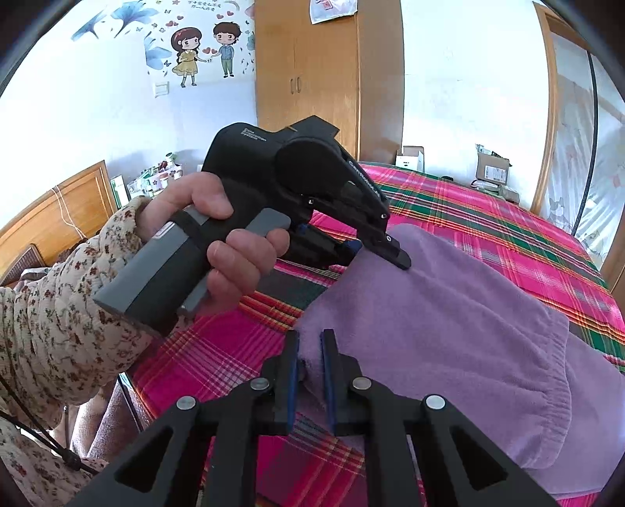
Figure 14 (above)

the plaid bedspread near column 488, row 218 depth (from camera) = 366 mm
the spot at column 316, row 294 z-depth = 222 mm
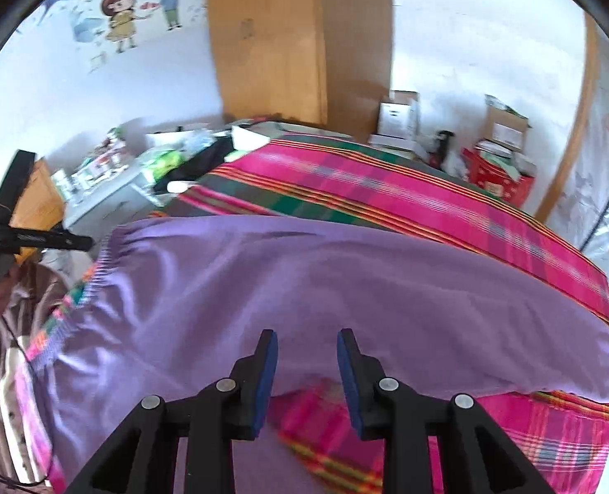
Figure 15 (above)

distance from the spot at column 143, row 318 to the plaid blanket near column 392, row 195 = 346 mm
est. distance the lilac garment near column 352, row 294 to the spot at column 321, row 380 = 79 mm
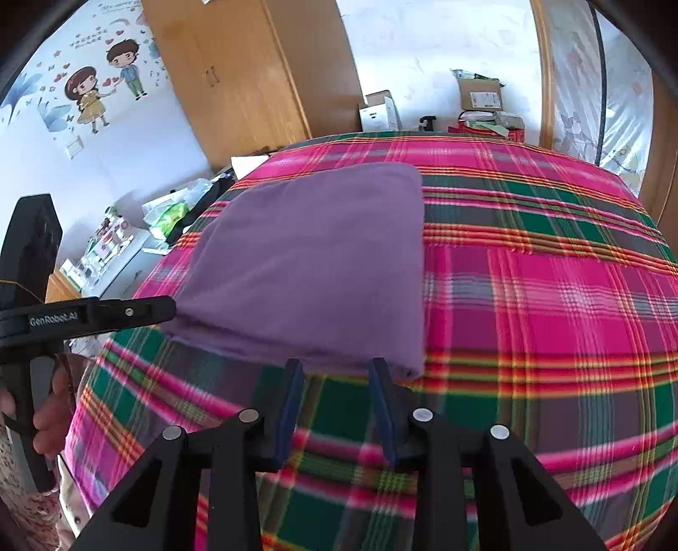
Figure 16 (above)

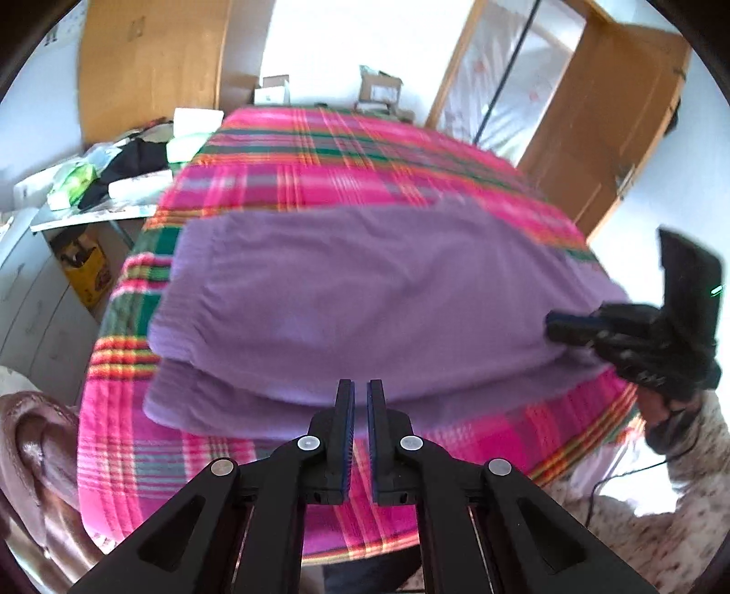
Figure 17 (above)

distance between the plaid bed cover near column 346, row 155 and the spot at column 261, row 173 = 140 mm
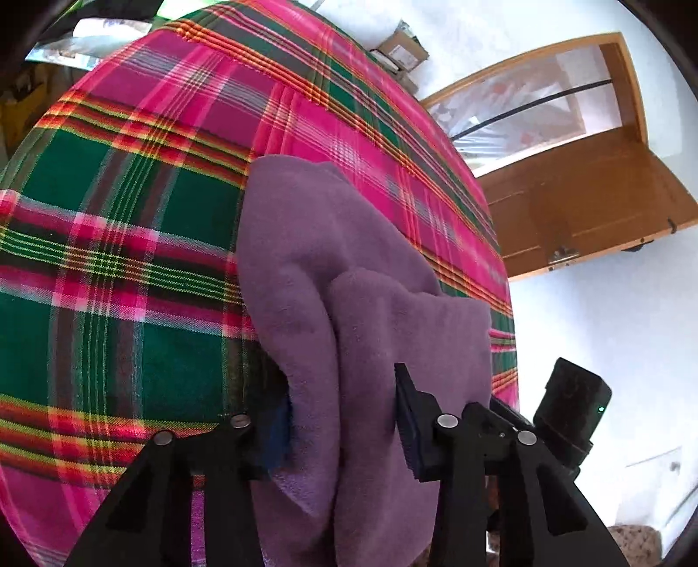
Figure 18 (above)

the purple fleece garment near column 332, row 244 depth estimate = 121 mm
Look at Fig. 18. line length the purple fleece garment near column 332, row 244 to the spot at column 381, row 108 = 298 mm
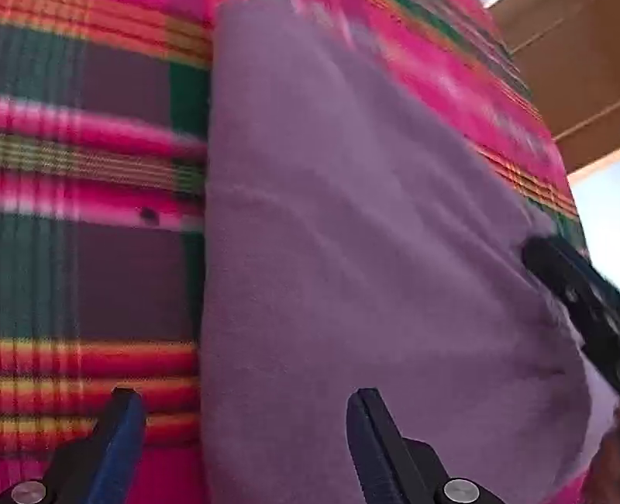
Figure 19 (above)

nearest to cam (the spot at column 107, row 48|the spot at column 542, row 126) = the spot at column 107, row 48
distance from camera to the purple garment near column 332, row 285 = 152 mm
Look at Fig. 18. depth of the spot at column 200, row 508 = 73 mm
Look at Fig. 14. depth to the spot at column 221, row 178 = 138 mm
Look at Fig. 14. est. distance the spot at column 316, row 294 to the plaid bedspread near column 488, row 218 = 393 mm
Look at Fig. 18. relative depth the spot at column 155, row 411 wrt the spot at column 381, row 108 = -220 mm
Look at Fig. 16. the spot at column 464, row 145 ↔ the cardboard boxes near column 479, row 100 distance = 818 mm
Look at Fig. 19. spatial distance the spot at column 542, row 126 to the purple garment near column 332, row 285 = 503 mm
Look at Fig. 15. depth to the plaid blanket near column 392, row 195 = 339 mm
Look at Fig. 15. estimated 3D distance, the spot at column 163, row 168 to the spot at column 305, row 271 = 712 mm
